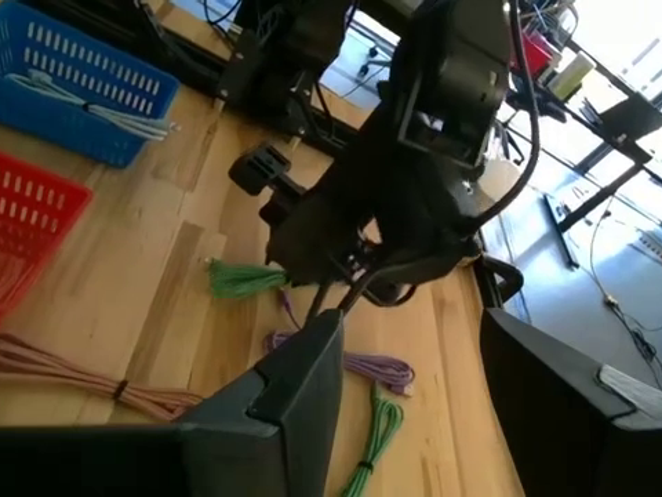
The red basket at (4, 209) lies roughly 369 millimetres from the fingertips.
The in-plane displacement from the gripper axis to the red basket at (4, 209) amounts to 291 millimetres left and 33 millimetres down.
